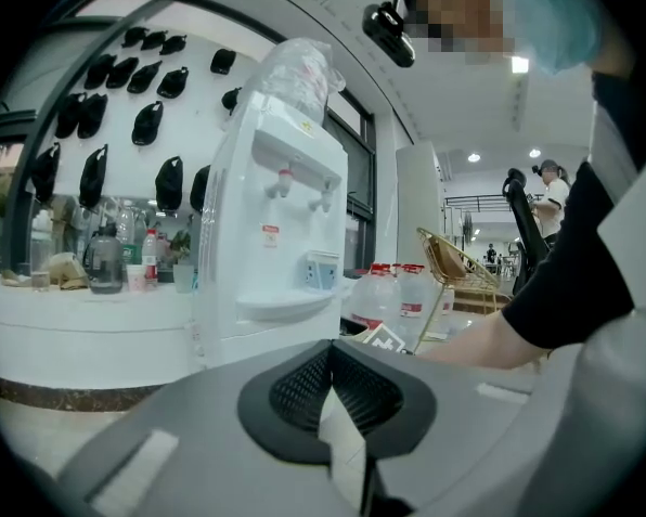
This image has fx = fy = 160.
(1) Is the point at x=428, y=310 in front of the point at x=382, y=273, as seen from the camera?
Solution: no
(2) Is the point at x=407, y=114 in front of the point at x=211, y=188, as seen from the camera?
Solution: no
(3) Is the point at x=326, y=163 in front of the point at x=410, y=276, as seen from the camera?
Solution: yes
(4) Can you tell how far the point at x=313, y=235 is from the camera?
Solution: 0.373 metres
(5) What is the direct line distance between the point at x=410, y=276 and the point at x=313, y=235?
Solution: 0.991 metres
(6) Judging from the image, how far is the point at x=428, y=310 from the point at x=407, y=114?
Solution: 2.745 metres
